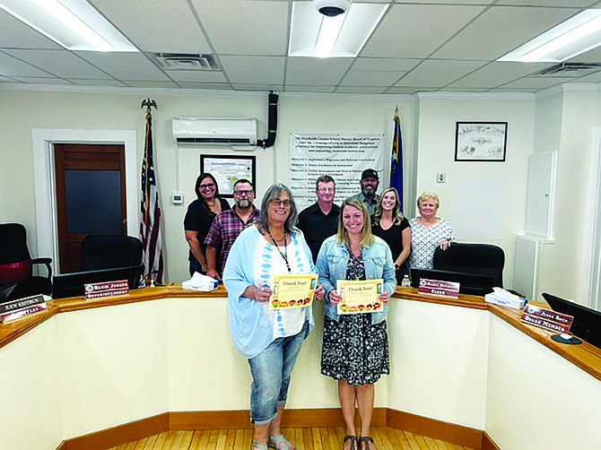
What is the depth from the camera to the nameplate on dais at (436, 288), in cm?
230.7
